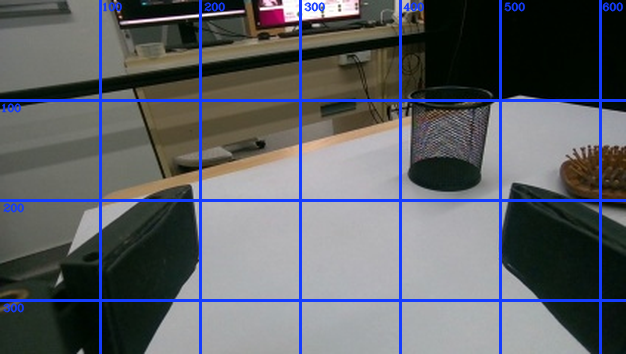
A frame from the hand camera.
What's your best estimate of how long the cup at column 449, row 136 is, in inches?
5.0 inches.
